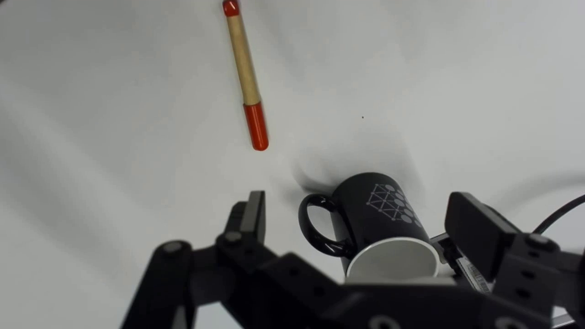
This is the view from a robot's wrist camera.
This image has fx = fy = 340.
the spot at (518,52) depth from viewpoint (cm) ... 29.8
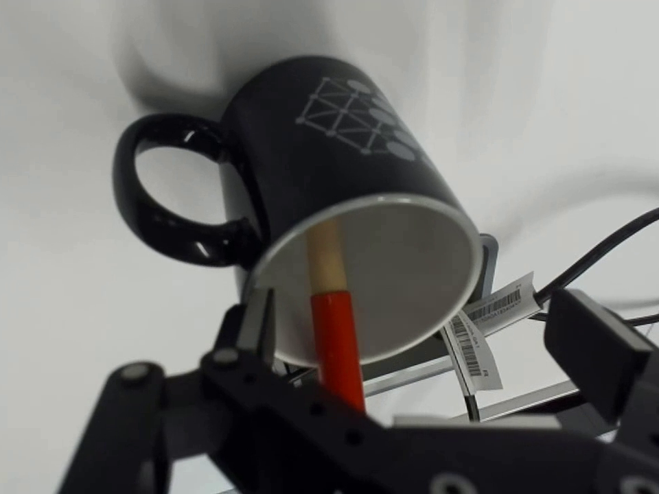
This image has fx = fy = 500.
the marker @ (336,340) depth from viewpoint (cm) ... 17.7
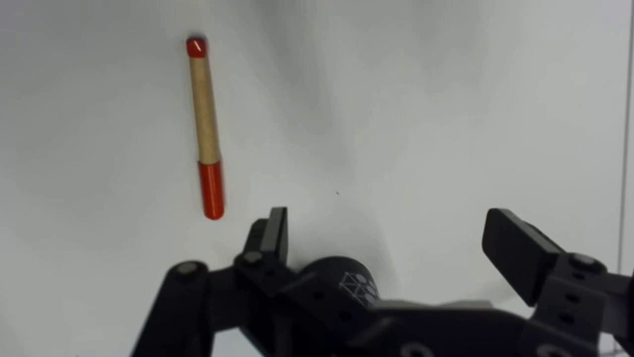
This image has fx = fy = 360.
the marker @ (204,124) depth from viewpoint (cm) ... 25.6
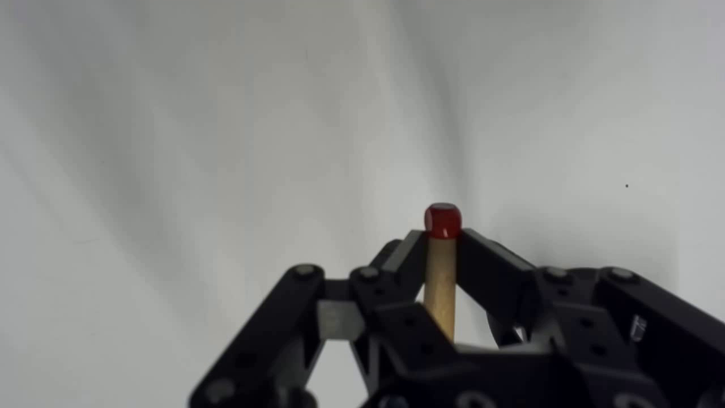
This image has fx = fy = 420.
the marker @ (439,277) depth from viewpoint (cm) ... 16.2
